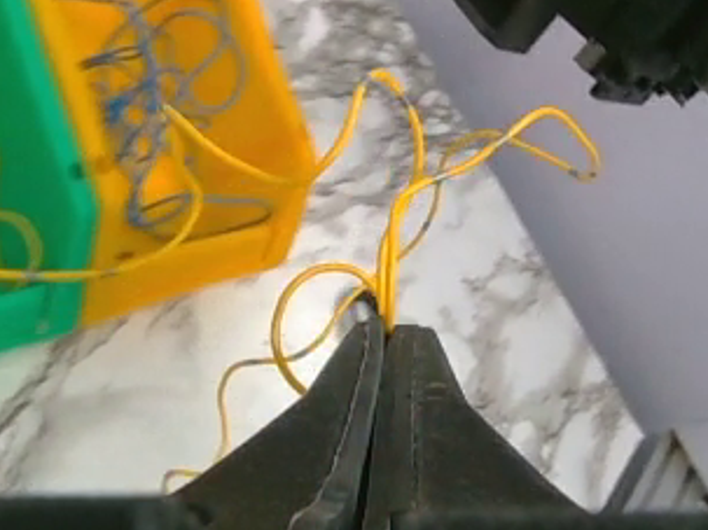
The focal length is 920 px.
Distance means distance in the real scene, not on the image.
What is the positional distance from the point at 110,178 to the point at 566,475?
0.407 m

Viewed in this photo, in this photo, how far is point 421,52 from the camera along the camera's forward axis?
2.149 ft

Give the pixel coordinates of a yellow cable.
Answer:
[424, 162]

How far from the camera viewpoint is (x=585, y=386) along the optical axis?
682 mm

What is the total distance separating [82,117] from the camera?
36.9cm

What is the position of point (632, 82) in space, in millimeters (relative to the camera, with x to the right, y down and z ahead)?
(85, -56, 271)

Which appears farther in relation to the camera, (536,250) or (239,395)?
(536,250)

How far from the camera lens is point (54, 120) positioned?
363 mm

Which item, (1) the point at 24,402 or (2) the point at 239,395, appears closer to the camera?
(1) the point at 24,402

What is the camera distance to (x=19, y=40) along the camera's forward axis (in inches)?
14.28

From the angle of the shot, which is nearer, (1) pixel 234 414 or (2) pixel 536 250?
(1) pixel 234 414

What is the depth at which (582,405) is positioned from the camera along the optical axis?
673mm

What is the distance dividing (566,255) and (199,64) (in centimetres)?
34.4

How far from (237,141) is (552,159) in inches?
11.03

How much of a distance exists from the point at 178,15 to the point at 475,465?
1.381 ft

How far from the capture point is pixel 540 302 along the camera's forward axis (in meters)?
0.673

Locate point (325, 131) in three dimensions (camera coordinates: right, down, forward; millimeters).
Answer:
(-17, -83, 571)

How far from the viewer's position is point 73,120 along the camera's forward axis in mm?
367
